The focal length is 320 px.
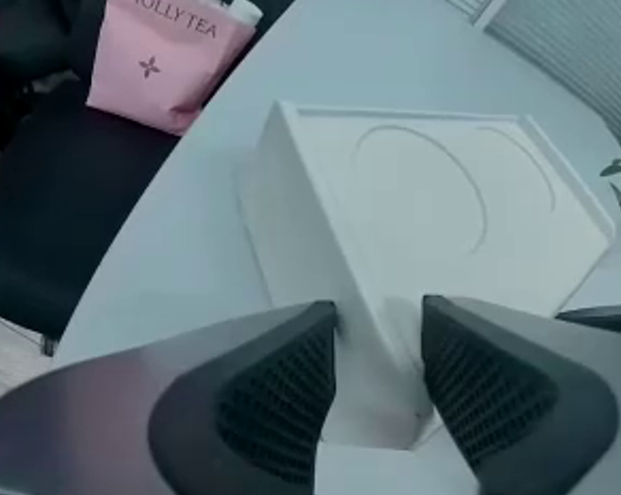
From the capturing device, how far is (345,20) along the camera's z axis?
13.93 inches

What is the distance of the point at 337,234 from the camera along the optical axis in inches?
4.78

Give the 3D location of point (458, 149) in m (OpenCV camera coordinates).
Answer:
(0.091, -0.057, 0.176)

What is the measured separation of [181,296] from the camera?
16.1 centimetres

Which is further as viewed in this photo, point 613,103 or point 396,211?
point 613,103

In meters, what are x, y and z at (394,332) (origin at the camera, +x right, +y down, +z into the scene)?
(0.029, 0.031, 0.115)

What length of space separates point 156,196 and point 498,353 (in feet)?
0.57

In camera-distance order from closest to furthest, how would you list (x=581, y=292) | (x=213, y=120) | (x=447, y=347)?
(x=447, y=347) → (x=213, y=120) → (x=581, y=292)

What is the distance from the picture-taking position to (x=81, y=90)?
0.51 metres

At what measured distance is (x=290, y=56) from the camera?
273mm

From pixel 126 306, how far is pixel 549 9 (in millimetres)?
1037

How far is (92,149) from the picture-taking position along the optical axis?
18.93 inches

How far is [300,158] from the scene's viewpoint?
128 millimetres

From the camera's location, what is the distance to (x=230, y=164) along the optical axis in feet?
0.66

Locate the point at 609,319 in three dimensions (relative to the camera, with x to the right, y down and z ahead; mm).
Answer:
(187, 62, 161)

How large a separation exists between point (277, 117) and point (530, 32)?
93.3cm

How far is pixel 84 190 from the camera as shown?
17.79 inches

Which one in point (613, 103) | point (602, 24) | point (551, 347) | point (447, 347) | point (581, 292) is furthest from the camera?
point (613, 103)

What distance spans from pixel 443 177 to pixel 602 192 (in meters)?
0.53

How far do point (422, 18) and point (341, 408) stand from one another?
645 mm

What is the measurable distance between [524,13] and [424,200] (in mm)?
881

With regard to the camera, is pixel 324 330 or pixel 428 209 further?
pixel 428 209

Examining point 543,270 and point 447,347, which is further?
point 543,270
